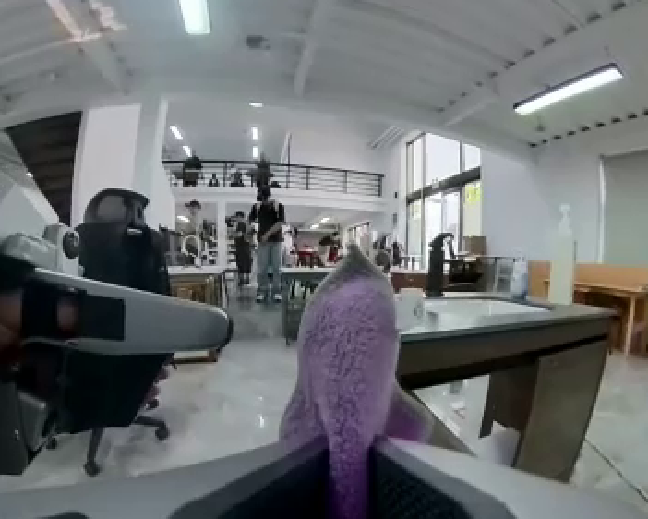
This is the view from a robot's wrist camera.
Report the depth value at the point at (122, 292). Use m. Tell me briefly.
Roughly 0.12m from the viewpoint.
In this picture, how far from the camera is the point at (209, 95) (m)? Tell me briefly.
2.79m from the camera.
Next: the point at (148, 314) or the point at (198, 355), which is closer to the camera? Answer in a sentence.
The point at (148, 314) is closest.
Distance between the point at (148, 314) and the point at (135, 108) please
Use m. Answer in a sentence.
It comes to 3.98m.
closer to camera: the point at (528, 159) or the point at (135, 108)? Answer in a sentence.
The point at (135, 108) is nearer the lens.
